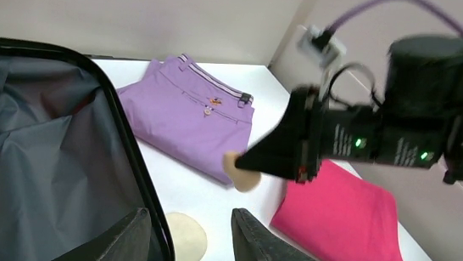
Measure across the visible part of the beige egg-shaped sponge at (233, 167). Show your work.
Physical size ≈ 5.6 cm
Edge pixels: (223, 157), (254, 187)
Apparent size = sqrt((254 - 223)^2 + (187 - 157)^2) = 43 px
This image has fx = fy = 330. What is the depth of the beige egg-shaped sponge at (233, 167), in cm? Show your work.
Distance = focal length * physical size / apparent size = 330 * 5.6 / 43 = 43.0 cm
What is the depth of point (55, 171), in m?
0.47
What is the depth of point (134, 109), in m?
0.60
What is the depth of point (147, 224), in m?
0.15
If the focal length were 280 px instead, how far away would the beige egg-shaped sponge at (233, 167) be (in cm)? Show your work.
Distance = focal length * physical size / apparent size = 280 * 5.6 / 43 = 36.5 cm
